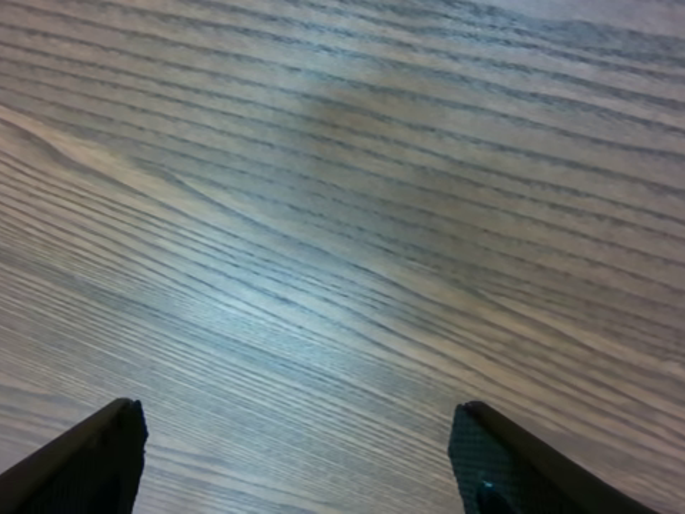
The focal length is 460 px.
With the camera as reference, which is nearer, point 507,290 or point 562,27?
point 562,27

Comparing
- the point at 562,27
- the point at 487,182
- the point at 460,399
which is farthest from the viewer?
the point at 460,399

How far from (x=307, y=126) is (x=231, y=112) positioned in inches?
1.19

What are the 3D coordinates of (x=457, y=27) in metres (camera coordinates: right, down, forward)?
(0.038, -0.077, 0.158)

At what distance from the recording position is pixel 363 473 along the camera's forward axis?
26.0 centimetres

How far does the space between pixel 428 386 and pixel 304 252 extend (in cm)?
9.0

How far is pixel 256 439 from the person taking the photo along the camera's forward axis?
0.258m

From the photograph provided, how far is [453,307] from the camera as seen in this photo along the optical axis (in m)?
0.206

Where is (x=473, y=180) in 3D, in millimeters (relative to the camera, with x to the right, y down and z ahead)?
(49, -29, 181)

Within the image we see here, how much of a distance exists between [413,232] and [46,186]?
0.165 m

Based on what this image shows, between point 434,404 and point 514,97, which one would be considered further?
point 434,404

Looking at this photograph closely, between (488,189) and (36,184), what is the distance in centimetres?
19.7

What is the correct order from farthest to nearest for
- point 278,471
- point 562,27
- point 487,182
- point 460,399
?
point 278,471, point 460,399, point 487,182, point 562,27

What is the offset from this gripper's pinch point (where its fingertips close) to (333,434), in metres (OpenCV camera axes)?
(0.004, 0.061, 0.155)

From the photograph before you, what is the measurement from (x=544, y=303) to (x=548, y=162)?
2.38 inches

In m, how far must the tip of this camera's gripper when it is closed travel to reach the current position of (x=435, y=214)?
0.116

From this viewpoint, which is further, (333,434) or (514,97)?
(333,434)

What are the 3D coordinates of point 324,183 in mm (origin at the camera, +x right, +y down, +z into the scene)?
(-8, -30, 187)

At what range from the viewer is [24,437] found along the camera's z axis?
283 mm

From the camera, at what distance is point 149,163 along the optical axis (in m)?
0.189

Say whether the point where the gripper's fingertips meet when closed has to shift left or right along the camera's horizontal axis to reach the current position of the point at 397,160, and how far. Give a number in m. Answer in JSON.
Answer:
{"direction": "right", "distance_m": 0.030}

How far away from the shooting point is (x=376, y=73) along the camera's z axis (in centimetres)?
16.7

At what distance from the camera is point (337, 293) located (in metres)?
0.209

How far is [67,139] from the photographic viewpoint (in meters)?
0.188

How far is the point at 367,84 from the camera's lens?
6.63 inches

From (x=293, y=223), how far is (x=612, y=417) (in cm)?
17.2

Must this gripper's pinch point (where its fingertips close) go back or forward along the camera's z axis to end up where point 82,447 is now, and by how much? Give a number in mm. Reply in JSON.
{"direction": "back", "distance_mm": 28}
